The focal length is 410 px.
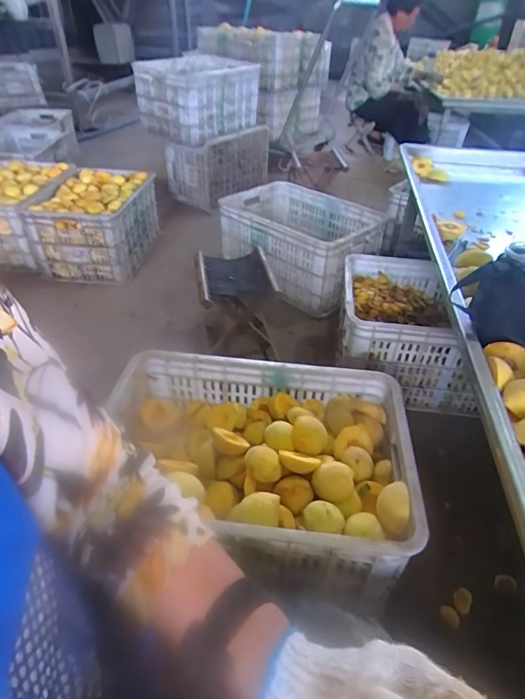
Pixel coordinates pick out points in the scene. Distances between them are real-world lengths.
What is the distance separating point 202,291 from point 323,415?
46.2 cm

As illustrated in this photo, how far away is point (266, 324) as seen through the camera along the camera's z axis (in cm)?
134.2

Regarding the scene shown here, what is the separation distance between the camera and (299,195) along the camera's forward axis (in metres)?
1.601

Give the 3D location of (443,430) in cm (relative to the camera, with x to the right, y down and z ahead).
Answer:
(47.1, 21.0, 107.2)

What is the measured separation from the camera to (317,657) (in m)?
0.224

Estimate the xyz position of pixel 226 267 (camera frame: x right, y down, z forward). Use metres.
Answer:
(-0.103, -0.238, 1.192)

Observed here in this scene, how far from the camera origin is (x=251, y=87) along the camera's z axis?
184.7 centimetres

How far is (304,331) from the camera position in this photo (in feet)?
4.541

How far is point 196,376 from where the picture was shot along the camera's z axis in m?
0.860

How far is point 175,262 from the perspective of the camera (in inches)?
66.37

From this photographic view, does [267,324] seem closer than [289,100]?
Yes

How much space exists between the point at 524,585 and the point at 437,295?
0.754 m

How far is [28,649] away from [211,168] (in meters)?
1.951

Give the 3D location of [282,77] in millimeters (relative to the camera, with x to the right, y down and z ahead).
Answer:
(100, -1380, 2083)

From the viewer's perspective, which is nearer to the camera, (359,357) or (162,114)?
(359,357)

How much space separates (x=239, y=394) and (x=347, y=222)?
3.110 ft

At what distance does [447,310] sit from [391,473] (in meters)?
0.664

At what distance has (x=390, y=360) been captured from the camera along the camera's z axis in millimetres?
1033

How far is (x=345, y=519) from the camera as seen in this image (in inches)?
24.86

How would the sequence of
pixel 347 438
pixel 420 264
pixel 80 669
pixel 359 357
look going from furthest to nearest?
pixel 420 264, pixel 359 357, pixel 347 438, pixel 80 669

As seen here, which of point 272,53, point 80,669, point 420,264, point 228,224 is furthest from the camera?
point 272,53

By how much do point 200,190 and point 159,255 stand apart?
432mm

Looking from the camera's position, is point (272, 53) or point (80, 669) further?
point (272, 53)
